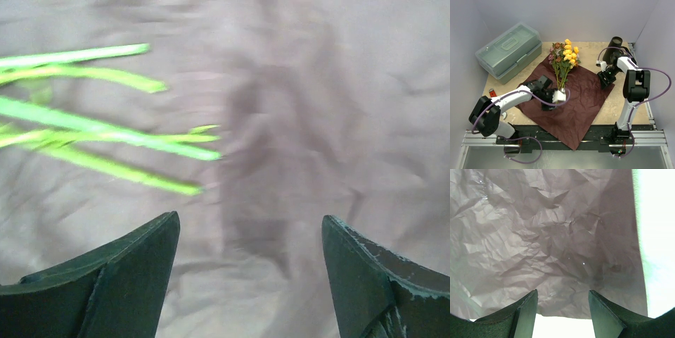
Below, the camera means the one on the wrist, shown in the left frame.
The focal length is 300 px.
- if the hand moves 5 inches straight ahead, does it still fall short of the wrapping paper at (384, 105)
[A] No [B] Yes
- [A]
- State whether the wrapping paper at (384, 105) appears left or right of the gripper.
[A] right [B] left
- [A]
